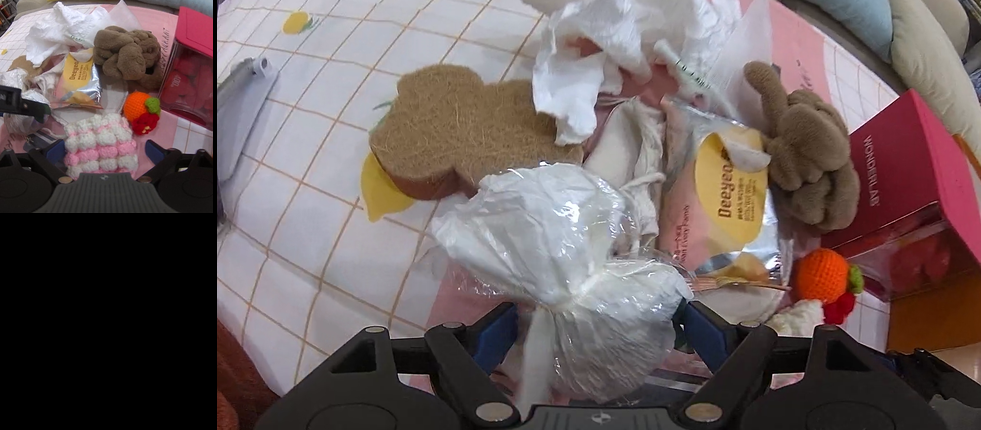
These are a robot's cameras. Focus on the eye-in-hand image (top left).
**Depth estimate for the bumpy pink-and-white knitted pouch at pixel (102, 146), please.
(A) 0.05 m
(B) 0.07 m
(C) 0.10 m
(D) 0.14 m**
D

**Depth estimate for pixel (43, 112), please.
(A) 0.32 m
(B) 0.65 m
(C) 0.08 m
(D) 0.16 m**
D

**Depth estimate for pixel (112, 71), please.
(A) 0.39 m
(B) 0.11 m
(C) 0.25 m
(D) 0.16 m**
D

**Depth estimate for pixel (80, 0), please.
(A) 0.26 m
(B) 0.47 m**
B

**Depth estimate for pixel (193, 84), please.
(A) 0.06 m
(B) 0.13 m
(C) 0.57 m
(D) 0.27 m**
B

